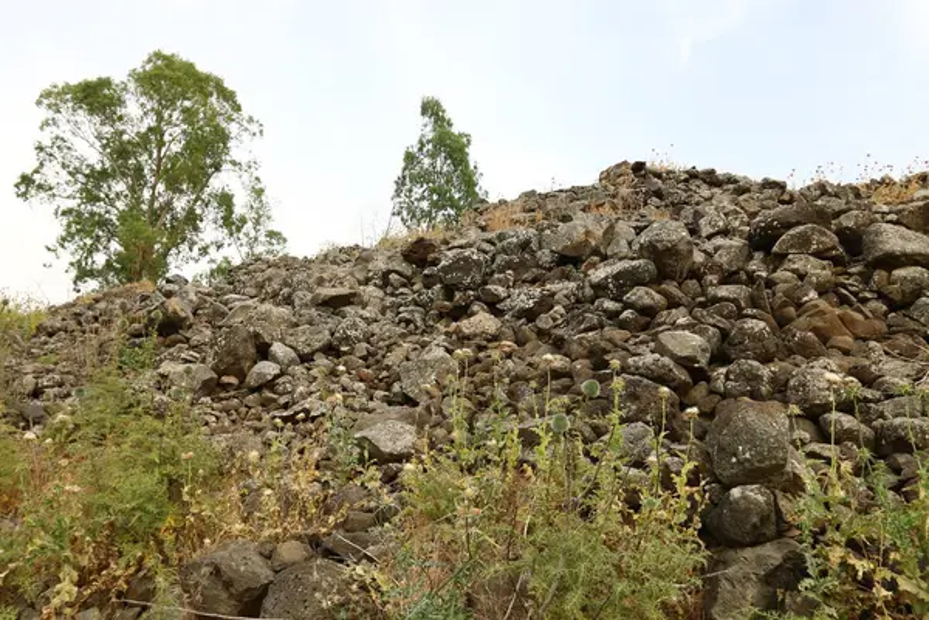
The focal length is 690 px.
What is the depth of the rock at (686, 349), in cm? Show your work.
Edge pixels: (656, 336), (710, 358)
True span ~ 38.1 cm
Apparent span = sqrt((710 - 656)**2 + (358 - 336)**2) = 58 px
Distance = focal length * true span / apparent span = 690 * 38.1 / 58 = 453.3 cm
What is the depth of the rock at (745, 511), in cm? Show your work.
Edge pixels: (704, 518), (778, 518)
True span ~ 33.3 cm
Apparent span = 778 - 704 = 74 px
Distance = focal length * true span / apparent span = 690 * 33.3 / 74 = 310.5 cm
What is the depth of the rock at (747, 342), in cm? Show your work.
Edge pixels: (723, 344), (778, 344)
True span ~ 36.5 cm
Apparent span = 778 - 723 = 55 px
Distance = focal length * true span / apparent span = 690 * 36.5 / 55 = 457.9 cm
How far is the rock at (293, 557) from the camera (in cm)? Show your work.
Edge pixels: (270, 564), (310, 548)
True span ~ 21.3 cm
Apparent span = sqrt((310 - 270)**2 + (564 - 548)**2) = 43 px
Distance = focal length * true span / apparent span = 690 * 21.3 / 43 = 341.8 cm
